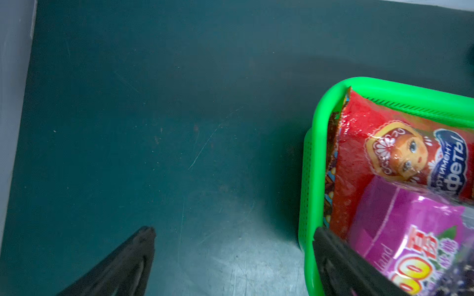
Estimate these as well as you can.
left or right to line up w/ the purple grape bag near column 408, row 232?
=> Right.
Is the red bag near column 399, row 146 left or right of the gripper, and by how much?
=> 171 millimetres to the right.
Is the red bag near column 399, row 146 higher or lower than the gripper's aim point in the wrist camera, and by what distance?
=> 9 millimetres up.
